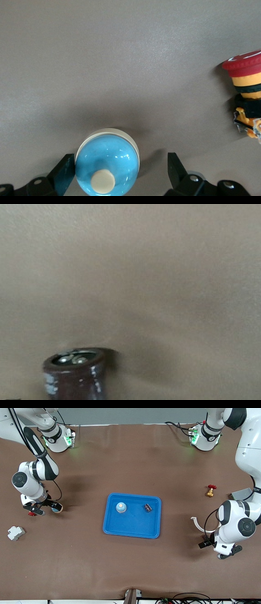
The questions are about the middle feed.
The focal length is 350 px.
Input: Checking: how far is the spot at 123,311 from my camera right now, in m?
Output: 0.183 meters
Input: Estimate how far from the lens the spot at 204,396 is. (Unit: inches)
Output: 7.5 inches
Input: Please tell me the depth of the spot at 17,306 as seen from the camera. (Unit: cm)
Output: 18.3 centimeters
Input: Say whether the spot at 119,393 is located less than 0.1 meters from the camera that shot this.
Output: Nope
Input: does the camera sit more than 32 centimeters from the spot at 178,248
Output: Nope
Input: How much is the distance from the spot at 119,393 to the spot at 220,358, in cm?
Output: 5.7 centimeters
